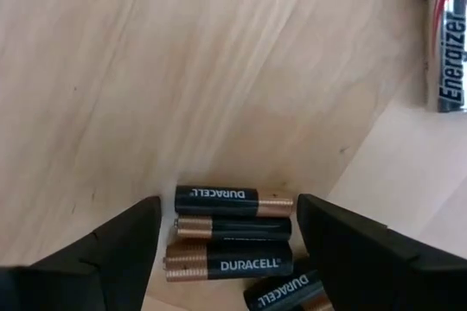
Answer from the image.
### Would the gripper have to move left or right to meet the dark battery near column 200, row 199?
Left.

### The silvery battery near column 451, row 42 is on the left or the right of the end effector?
Right.

